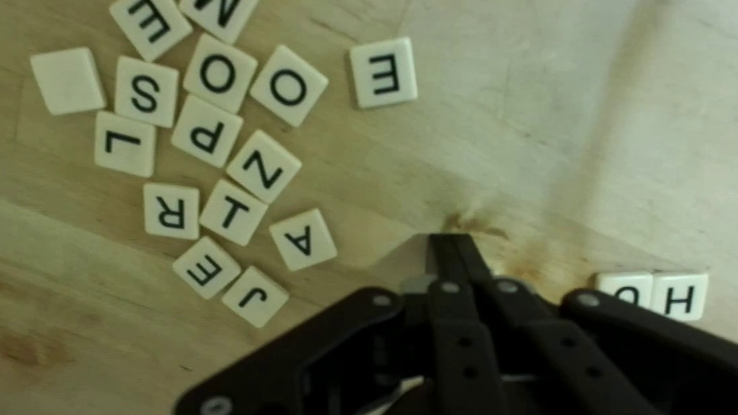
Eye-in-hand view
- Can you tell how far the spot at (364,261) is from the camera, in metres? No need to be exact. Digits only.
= 0.18
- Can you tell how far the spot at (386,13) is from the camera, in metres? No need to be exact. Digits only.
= 0.15
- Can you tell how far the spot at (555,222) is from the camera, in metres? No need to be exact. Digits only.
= 0.17
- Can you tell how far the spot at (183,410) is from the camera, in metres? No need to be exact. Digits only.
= 0.08
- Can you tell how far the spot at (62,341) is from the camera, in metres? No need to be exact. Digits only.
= 0.19
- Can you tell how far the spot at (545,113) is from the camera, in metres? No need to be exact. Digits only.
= 0.16
